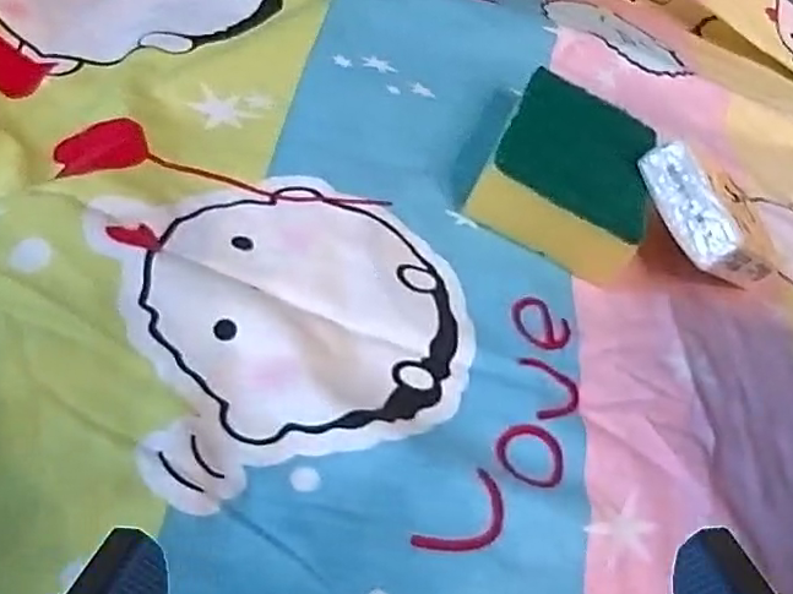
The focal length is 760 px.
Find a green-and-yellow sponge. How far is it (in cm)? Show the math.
Location: (563, 189)
Endpoints: (497, 138), (647, 219)
Span in pixels = √((647 - 497)² + (219 - 138)²) = 170 px
Real span ≈ 6.4 cm
Distance from the camera = focal length · real span / span in pixels = 760 · 6.4 / 170 = 28.6 cm
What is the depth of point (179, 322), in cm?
20.5
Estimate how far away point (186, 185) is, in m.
0.242
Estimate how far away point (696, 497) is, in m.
0.240
